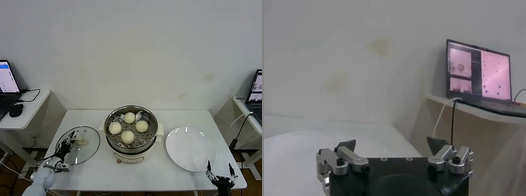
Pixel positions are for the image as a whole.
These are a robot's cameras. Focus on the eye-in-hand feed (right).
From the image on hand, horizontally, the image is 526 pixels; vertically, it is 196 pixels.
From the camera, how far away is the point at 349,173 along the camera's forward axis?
0.14 metres

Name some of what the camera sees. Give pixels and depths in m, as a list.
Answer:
- laptop [478, 71]: 0.806 m
- plate [277, 160]: 0.338 m

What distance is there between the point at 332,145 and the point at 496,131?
82.4 cm

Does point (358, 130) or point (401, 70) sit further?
point (401, 70)

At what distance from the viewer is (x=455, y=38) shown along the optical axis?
0.81m

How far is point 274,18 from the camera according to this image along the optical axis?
0.56 metres

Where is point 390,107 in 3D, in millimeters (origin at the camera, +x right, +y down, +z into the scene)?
(-22, 42, 754)

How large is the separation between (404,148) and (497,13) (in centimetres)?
79.7

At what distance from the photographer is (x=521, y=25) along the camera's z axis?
941 millimetres

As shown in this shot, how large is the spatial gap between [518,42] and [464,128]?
54.3cm

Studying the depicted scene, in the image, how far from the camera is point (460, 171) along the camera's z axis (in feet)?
0.50

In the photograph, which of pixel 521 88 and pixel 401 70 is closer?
pixel 401 70

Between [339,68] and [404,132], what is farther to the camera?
[404,132]

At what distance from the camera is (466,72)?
779 millimetres

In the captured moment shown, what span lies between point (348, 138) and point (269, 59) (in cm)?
38.5

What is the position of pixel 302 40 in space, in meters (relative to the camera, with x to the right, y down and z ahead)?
(-0.322, -0.201, 0.595)

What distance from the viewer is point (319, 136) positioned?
18.38 inches

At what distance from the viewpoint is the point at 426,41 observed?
76.5cm
